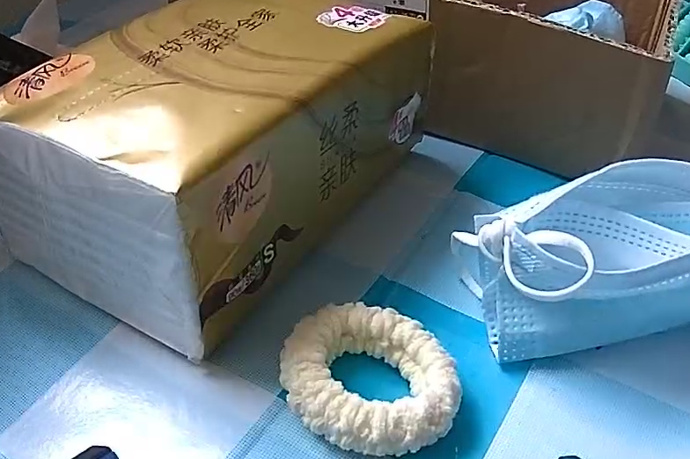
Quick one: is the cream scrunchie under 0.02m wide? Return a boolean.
false
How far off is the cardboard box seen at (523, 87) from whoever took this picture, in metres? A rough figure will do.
0.23m
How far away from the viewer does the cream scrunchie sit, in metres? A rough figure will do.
0.15m
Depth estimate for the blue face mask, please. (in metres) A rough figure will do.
0.16m
